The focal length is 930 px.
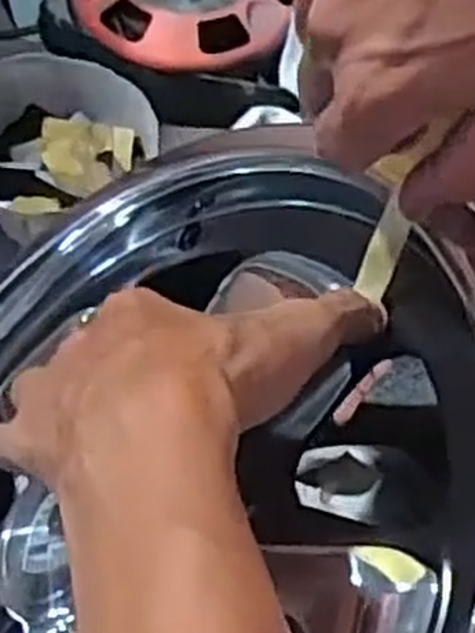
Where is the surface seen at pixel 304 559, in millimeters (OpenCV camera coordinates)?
(24, 86, 322)

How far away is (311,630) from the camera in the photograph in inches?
12.02

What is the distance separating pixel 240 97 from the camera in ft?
2.725

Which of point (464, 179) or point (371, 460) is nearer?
point (464, 179)

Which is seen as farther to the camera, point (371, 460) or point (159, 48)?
point (159, 48)

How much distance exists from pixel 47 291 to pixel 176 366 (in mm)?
269

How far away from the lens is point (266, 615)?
7.52 inches

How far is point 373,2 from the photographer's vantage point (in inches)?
10.51

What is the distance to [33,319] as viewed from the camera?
515 mm

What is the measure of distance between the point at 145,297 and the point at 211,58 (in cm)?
51.2

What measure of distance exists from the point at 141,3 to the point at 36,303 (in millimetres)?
388

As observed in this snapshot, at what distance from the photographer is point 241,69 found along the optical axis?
31.97 inches

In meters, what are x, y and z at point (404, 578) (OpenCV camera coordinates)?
(0.055, 0.086, 0.301)

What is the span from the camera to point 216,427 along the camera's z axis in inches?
9.46

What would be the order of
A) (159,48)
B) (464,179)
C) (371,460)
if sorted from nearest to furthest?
(464,179)
(371,460)
(159,48)

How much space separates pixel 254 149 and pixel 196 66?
375 mm

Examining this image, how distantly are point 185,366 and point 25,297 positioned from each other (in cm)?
27.9

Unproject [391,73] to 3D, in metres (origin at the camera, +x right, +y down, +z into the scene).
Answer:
(0.042, -0.066, 0.269)

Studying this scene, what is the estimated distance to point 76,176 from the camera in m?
0.709

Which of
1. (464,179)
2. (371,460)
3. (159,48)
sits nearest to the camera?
(464,179)

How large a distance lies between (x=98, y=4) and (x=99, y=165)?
0.185m

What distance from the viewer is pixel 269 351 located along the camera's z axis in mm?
288
